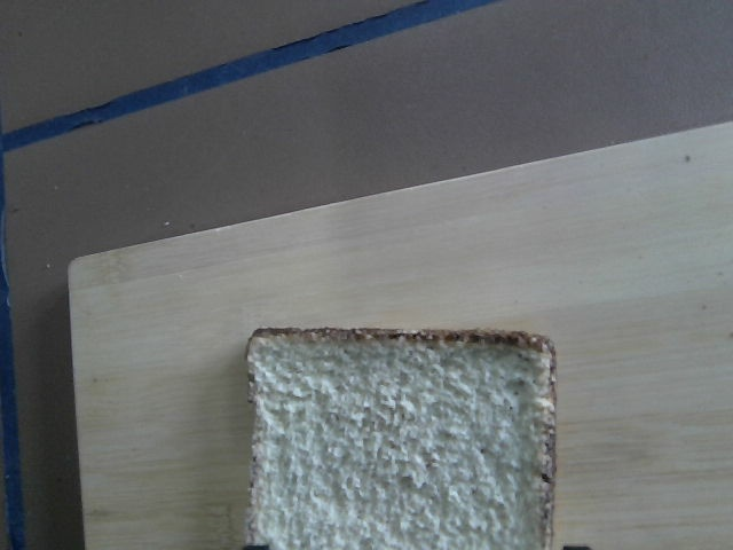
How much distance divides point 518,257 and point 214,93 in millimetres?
156

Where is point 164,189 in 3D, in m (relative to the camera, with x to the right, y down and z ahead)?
(-0.094, -0.039, 0.244)

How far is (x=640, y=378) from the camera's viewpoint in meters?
0.177

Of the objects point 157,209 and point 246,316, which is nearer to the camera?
point 246,316

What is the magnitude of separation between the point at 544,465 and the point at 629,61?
152mm

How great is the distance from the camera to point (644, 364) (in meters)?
0.177

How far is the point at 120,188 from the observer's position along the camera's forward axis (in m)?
0.250

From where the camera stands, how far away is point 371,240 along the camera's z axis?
0.681 feet

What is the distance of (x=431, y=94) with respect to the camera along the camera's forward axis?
218 mm

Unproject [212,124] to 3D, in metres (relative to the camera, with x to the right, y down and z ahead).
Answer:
(-0.071, -0.068, 0.243)

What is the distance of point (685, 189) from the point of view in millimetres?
182

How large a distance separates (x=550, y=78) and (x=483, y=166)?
4.3 centimetres

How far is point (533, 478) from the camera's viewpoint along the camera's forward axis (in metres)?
0.171

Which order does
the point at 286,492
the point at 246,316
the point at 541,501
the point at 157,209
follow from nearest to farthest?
the point at 541,501 → the point at 286,492 → the point at 246,316 → the point at 157,209

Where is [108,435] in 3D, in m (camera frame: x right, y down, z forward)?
(-0.110, 0.069, 0.224)

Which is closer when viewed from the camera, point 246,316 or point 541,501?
point 541,501

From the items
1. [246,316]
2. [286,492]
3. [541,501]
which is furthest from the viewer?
[246,316]

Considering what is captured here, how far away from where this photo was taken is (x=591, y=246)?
0.613 ft

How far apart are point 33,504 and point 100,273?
111mm

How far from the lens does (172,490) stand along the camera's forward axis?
0.213 m

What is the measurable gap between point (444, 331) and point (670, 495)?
0.290ft

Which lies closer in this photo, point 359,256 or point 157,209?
point 359,256

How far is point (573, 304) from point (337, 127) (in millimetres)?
119
